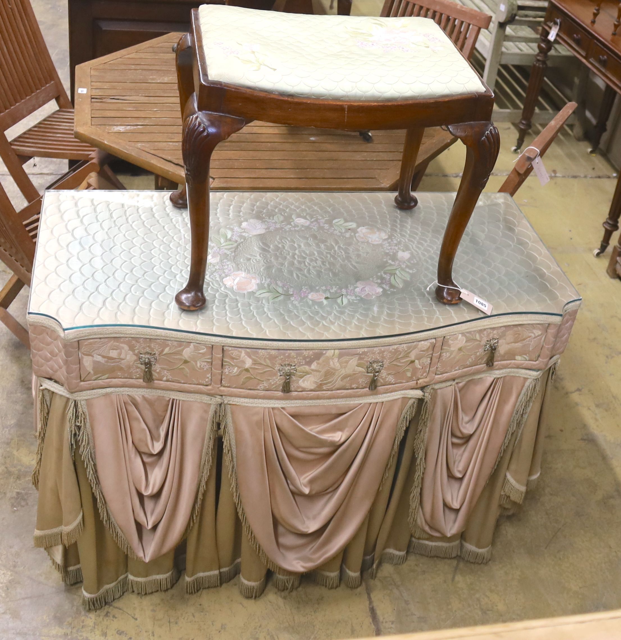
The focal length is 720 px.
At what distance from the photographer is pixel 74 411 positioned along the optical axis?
162cm

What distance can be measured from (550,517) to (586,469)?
26cm

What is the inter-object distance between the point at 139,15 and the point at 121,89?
0.81m

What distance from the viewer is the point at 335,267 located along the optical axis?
74.1 inches

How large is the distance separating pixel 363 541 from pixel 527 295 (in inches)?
30.8

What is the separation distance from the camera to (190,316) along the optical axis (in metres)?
1.64

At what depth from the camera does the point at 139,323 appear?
1.58 metres

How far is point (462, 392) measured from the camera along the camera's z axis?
1.84 metres

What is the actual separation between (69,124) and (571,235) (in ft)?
7.65

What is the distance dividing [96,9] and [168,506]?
241cm

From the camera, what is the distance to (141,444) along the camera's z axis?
5.55 feet

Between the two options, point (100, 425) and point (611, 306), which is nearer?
point (100, 425)

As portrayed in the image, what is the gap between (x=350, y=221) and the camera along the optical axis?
2.05 m

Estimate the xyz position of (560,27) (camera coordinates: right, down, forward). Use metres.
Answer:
(1.19, -1.39, 3.41)

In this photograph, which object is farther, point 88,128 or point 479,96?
point 88,128

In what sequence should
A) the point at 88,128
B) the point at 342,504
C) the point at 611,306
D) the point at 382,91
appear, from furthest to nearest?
the point at 611,306, the point at 88,128, the point at 342,504, the point at 382,91

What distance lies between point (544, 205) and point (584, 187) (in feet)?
1.12

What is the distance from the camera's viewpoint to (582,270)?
3.26 m

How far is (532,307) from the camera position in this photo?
1.80 meters

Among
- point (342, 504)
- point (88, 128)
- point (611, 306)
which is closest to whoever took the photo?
point (342, 504)

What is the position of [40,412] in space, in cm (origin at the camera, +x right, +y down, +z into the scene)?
(-62, 21, 166)

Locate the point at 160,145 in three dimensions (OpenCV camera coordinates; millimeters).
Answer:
(-502, -583, 2404)

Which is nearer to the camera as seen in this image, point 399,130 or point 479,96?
point 479,96
